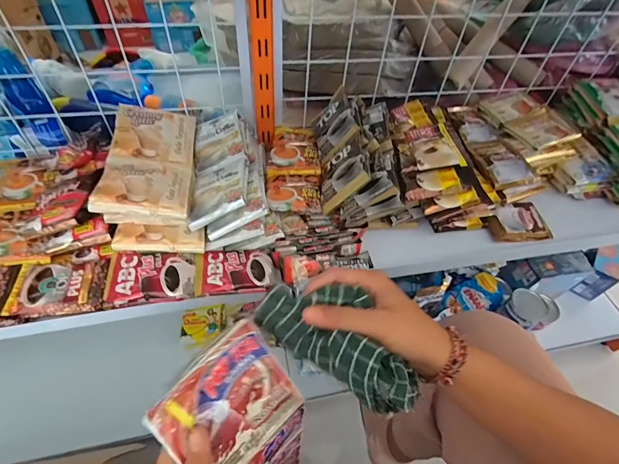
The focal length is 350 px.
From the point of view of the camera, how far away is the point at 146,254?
462 mm

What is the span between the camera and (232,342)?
282 millimetres

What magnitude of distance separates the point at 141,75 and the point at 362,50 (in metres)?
0.445

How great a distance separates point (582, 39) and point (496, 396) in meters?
0.644

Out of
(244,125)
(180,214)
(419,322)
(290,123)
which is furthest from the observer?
(290,123)

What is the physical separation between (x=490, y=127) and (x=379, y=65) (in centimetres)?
23.7

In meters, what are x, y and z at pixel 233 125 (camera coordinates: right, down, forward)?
(-0.118, -0.166, 0.549)

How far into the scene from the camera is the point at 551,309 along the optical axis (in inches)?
30.21

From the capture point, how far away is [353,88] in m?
0.634

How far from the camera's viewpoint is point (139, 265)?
447 mm

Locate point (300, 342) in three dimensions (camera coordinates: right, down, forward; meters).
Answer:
(-0.008, 0.094, 0.299)

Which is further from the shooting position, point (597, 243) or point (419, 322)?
point (597, 243)

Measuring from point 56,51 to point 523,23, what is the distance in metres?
1.875

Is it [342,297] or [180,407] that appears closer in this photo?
[180,407]

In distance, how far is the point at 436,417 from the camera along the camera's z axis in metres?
0.433

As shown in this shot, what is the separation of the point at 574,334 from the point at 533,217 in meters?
0.571

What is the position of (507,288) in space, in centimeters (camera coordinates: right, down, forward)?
(47.4, 13.6, 84.2)

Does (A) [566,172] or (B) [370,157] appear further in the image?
(A) [566,172]

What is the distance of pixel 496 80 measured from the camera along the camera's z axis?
0.728m

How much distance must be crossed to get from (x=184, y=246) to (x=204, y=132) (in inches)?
7.88

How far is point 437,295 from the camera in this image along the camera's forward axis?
0.742m

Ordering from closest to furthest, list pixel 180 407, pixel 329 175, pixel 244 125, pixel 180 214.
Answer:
pixel 180 407
pixel 180 214
pixel 329 175
pixel 244 125

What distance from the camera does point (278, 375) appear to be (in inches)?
11.49
